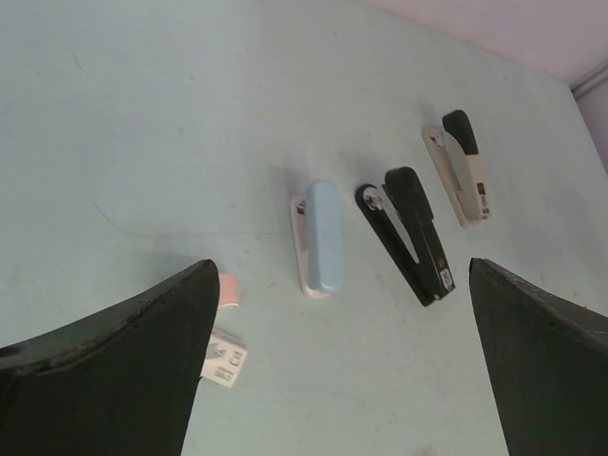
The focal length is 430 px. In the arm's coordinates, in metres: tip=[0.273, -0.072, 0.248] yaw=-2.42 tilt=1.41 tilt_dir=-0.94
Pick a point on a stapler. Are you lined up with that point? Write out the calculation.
Stapler: at (400, 216)
Going straight down, the gripper lands at: (192, 370)
Offset right in the image: about 0.179 m
Offset up in the image: about 0.162 m
Image right, in the arm's axes = (cos(yaw), sin(yaw)) = (cos(-2.42), sin(-2.42)) = (-0.751, -0.661)
Image up, in the arm's axes = (-sin(yaw), cos(yaw)) = (0.661, -0.751)
Move = offset right * image right + offset up * image up = 0.179 * (-0.751, -0.661) + 0.162 * (0.661, -0.751) = (-0.027, -0.240) m
New position = tip + move = (0.273, -0.072) + (-0.027, -0.240) = (0.246, -0.312) m
Distance to move = sqrt((-0.027)^2 + (-0.240)^2) = 0.242 m
Lined up (within 0.02 m)? 0.242 >= 0.02, so no
